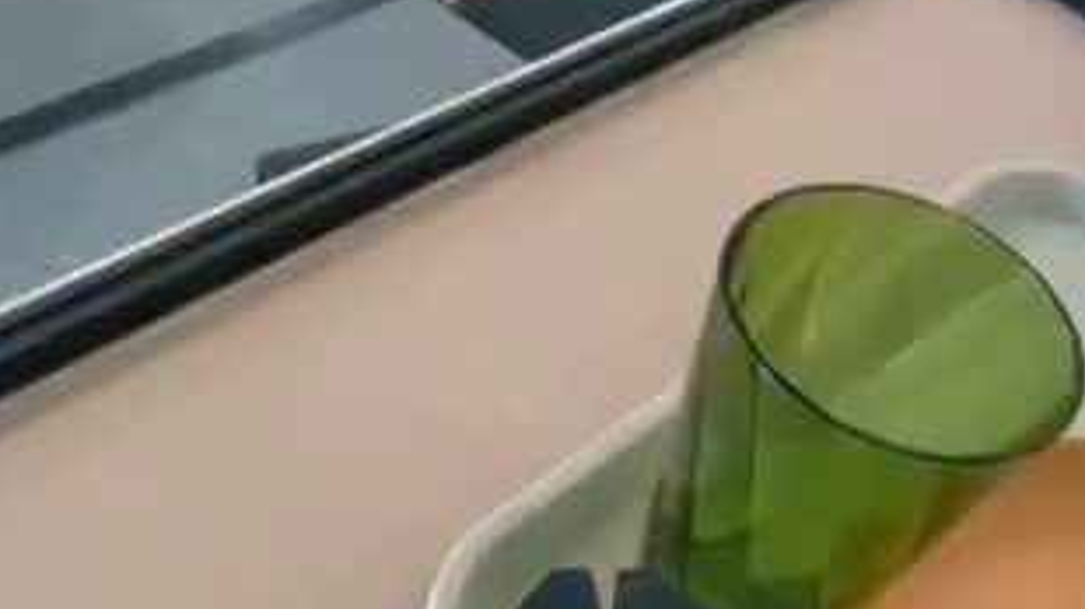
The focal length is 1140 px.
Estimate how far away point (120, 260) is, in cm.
47.5
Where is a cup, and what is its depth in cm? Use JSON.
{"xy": [887, 372], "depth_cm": 33.4}
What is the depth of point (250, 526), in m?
0.427
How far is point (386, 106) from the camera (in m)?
2.163
